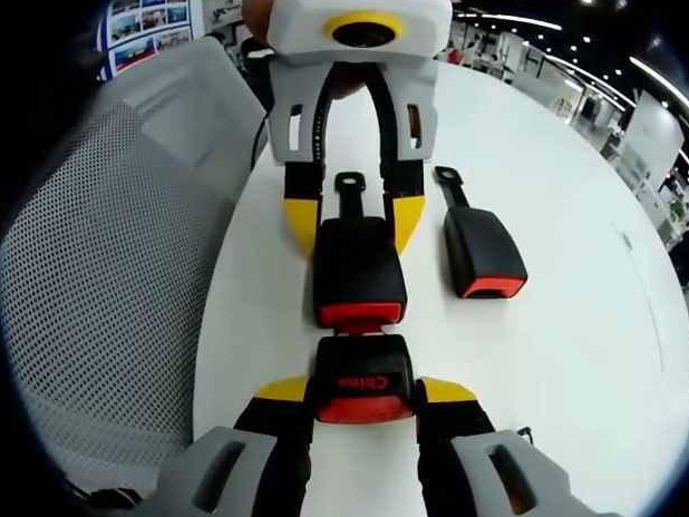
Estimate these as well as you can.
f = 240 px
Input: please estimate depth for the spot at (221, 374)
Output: Roughly 12.9 centimetres.
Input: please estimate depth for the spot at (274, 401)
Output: Roughly 7.8 centimetres.
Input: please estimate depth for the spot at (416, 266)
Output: Roughly 17.3 centimetres.
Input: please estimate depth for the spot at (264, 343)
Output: Roughly 14.2 centimetres.
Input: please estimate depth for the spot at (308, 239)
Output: Roughly 16.0 centimetres.
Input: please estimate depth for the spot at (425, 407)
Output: Roughly 7.3 centimetres.
